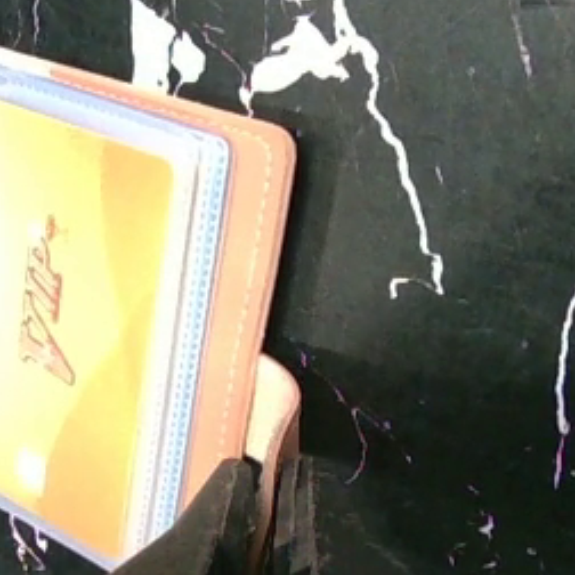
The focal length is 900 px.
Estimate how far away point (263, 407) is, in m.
0.168
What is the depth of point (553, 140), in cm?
14.0
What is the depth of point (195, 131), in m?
0.157
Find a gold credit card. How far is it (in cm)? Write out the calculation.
Location: (53, 313)
Edges: (43, 521), (73, 127)
Size in the image = √((73 - 43)² + (521 - 127)²) = 395 px
Real size ≈ 8.4 cm
Depth = focal length × real size / size in the image = 900 × 8.4 / 395 = 19.1 cm
